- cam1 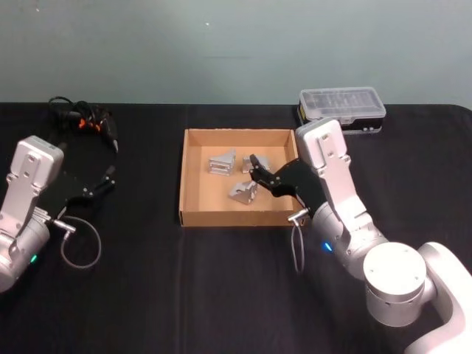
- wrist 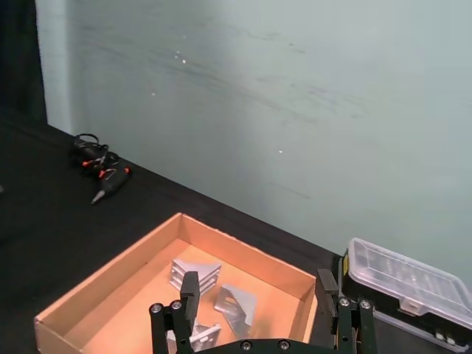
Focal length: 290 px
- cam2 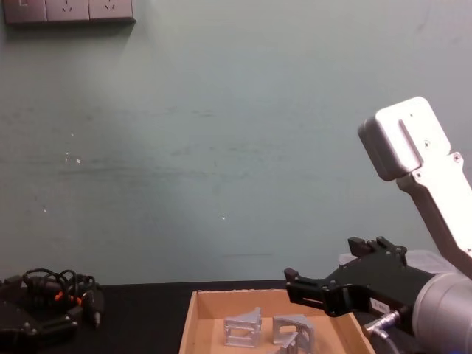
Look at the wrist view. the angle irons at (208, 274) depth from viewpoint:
31 centimetres
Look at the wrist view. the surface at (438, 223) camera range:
63 centimetres
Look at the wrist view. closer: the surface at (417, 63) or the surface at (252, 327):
the surface at (252, 327)
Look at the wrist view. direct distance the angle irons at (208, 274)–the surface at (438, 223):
57 centimetres
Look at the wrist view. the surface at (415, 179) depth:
62 centimetres
